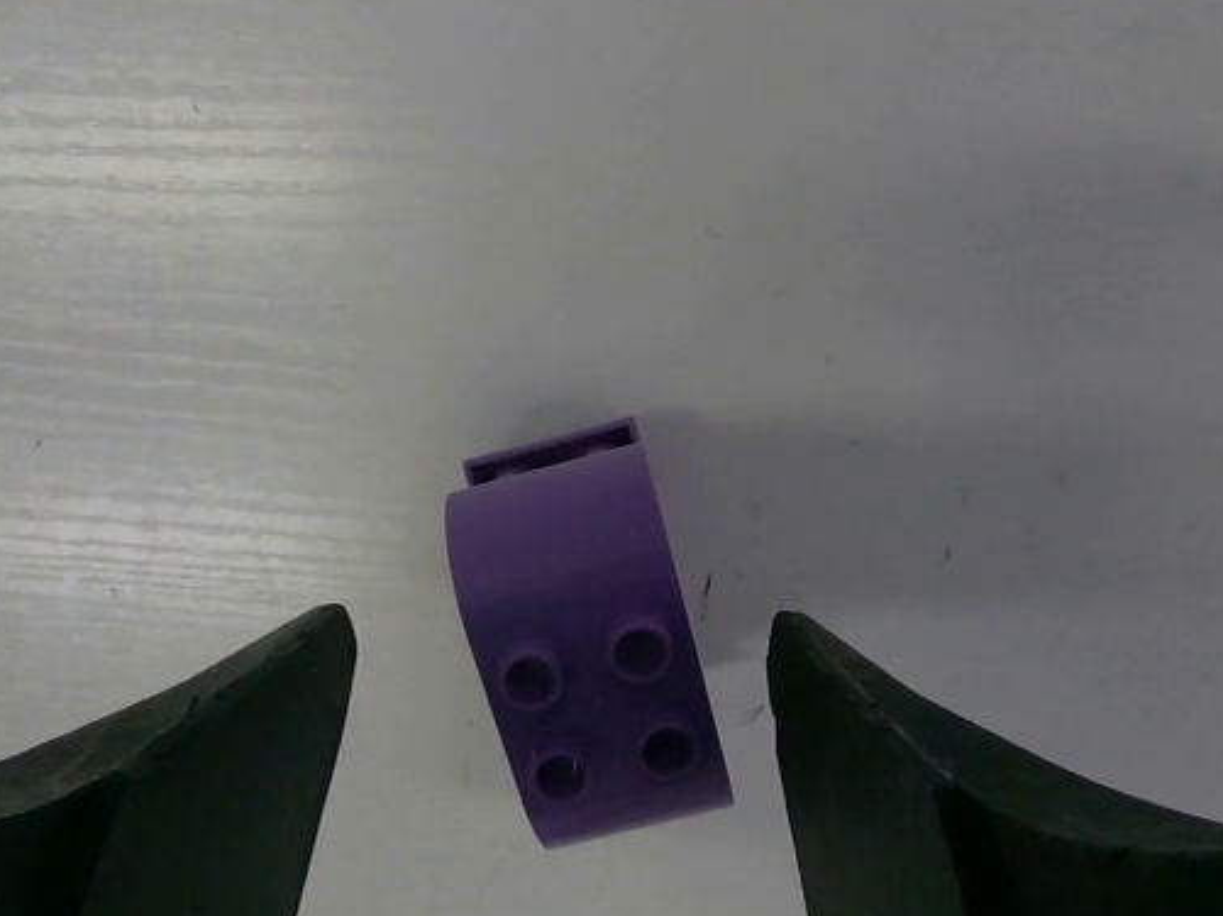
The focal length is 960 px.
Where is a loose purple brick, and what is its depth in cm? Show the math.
Location: (574, 638)
Opposite edges: (478, 663), (683, 609)
Size in pixels = √((683 − 478)² + (663 − 609)²) = 212 px
Real size ≈ 3.0 cm
Distance from the camera = focal length × real size / size in pixels = 960 × 3.0 / 212 = 13.6 cm
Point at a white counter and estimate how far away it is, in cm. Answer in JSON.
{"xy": [157, 223], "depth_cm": 17.2}
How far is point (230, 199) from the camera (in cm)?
17.1
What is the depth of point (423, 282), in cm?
17.6
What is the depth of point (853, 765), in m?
0.098
